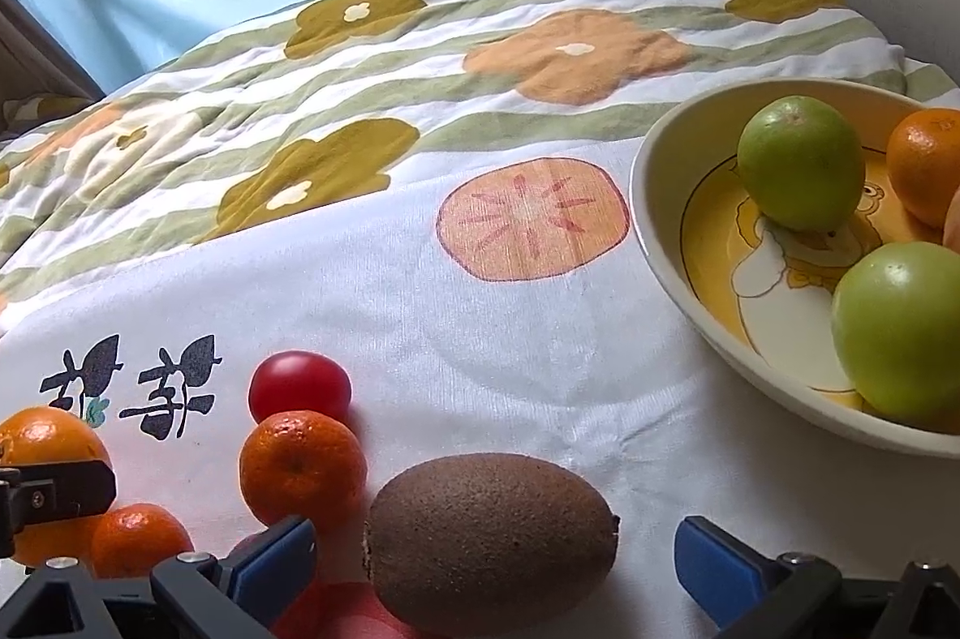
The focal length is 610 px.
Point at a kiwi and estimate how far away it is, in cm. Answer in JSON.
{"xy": [489, 541], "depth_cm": 14.1}
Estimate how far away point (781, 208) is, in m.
0.20
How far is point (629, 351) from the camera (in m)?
0.20
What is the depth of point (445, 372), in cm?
21.4
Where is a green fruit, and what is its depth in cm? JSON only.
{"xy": [800, 160], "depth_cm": 18.8}
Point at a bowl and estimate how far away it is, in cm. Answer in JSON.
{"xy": [755, 289], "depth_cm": 20.3}
